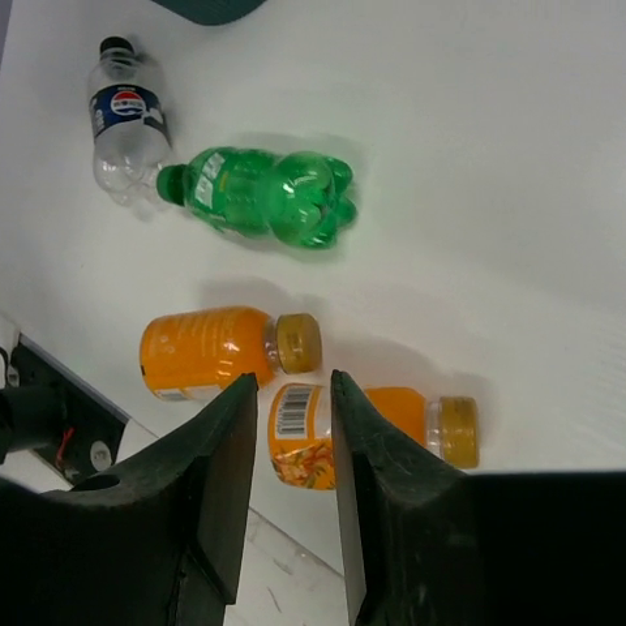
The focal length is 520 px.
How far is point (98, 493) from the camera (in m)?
0.067
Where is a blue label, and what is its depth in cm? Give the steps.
Pixel: (119, 103)
Edges: (90, 111), (161, 111)
Size in pixels = 161 - 90 = 71 px
Real size ≈ 5.5 cm
Distance from the camera = focal length × real size / size in pixels = 520 × 5.5 / 71 = 40.3 cm
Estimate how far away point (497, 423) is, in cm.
29.7
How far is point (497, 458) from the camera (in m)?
0.297
